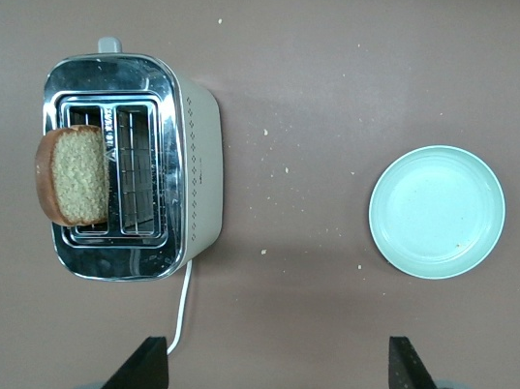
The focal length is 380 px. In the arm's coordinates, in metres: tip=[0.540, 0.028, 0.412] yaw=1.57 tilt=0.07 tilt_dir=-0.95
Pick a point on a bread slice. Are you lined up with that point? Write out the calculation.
Bread slice: pixel (71, 164)
Where the gripper would land: (313, 207)
Error right in the image ≈ -0.236 m
Error up in the image ≈ 0.078 m
Image right, in the arm's axes = (cos(yaw), sin(yaw)) = (cos(1.57), sin(1.57)) = (0.001, 1.000)
Image up, in the arm's axes = (-sin(yaw), cos(yaw)) = (-1.000, 0.001)
Move = error right × image right + error up × image up = -0.236 × (0.001, 1.000) + 0.078 × (-1.000, 0.001) = (-0.078, -0.236) m
New position = tip + move = (0.540, 0.028) + (-0.078, -0.236) = (0.462, -0.208) m
Distance to move = √((-0.078)² + (-0.236)²) = 0.249 m
Lined up (within 0.02 m)? 0.249 ≥ 0.02, so no
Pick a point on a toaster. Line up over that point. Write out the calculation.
Toaster: pixel (159, 120)
Where the gripper would land: (313, 207)
Error right in the image ≈ -0.152 m
Error up in the image ≈ 0.121 m
Image right, in the arm's axes = (cos(yaw), sin(yaw)) = (cos(1.57), sin(1.57)) = (0.001, 1.000)
Image up, in the arm's axes = (-sin(yaw), cos(yaw)) = (-1.000, 0.001)
Move = error right × image right + error up × image up = -0.152 × (0.001, 1.000) + 0.121 × (-1.000, 0.001) = (-0.121, -0.152) m
New position = tip + move = (0.540, 0.028) + (-0.121, -0.152) = (0.419, -0.124) m
Distance to move = √((-0.121)² + (-0.152)²) = 0.194 m
Lined up already (within 0.02 m)? 0.194 ≥ 0.02, so no
